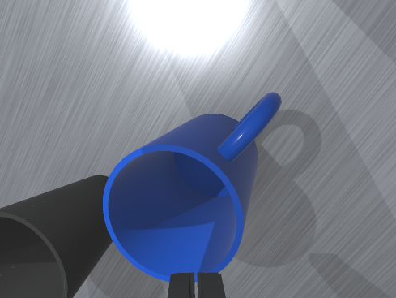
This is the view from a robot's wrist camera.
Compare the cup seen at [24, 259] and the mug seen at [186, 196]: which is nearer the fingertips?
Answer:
the mug
